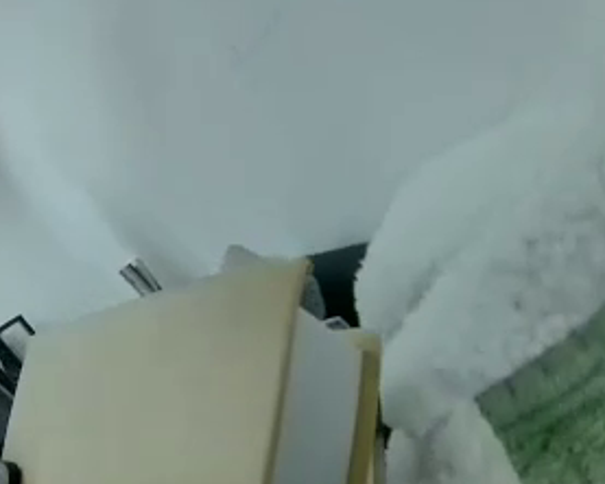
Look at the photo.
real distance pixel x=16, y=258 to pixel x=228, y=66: 116.1 inches
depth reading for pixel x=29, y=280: 90.7 inches
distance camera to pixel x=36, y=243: 94.0 inches
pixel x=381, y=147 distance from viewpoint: 17.0 inches
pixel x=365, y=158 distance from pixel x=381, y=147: 1.0 inches
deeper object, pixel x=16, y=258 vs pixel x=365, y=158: pixel x=16, y=258
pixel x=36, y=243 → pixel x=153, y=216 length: 94.1 inches
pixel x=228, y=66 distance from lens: 19.7 inches
